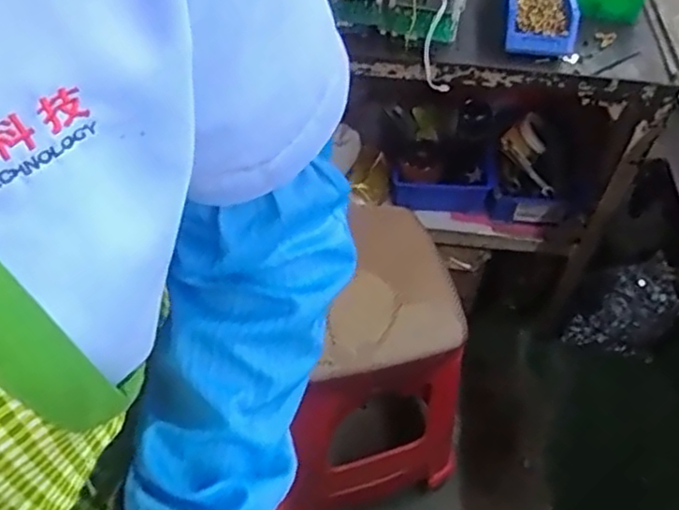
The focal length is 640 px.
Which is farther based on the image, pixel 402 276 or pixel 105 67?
pixel 402 276

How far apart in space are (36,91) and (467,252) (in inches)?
47.83

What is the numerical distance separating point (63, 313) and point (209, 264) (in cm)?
12.5

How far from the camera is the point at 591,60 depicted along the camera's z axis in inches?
39.19

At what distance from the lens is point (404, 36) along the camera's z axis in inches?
38.47

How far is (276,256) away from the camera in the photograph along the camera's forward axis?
0.33m

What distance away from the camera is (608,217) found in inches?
48.70

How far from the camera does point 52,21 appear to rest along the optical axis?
154mm

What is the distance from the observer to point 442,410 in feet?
3.67

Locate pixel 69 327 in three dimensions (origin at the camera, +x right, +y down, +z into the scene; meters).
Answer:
(-0.085, 0.022, 0.205)

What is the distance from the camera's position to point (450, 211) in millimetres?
1288

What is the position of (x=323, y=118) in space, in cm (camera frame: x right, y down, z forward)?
(-0.8, -6.5, 29.9)

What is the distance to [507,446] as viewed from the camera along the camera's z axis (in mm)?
1317

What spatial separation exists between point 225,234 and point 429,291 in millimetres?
695

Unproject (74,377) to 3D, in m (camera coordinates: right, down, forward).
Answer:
(-0.088, 0.040, 0.218)

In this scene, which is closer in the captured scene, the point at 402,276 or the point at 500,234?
the point at 402,276

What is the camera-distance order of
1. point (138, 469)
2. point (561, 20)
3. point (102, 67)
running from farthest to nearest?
1. point (561, 20)
2. point (138, 469)
3. point (102, 67)

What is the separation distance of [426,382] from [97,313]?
82.3 centimetres

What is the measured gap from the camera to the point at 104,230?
0.647 feet

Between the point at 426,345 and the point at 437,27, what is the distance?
19.06 inches

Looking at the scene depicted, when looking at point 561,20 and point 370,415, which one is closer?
point 561,20

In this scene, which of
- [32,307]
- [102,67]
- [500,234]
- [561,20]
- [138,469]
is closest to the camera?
[102,67]
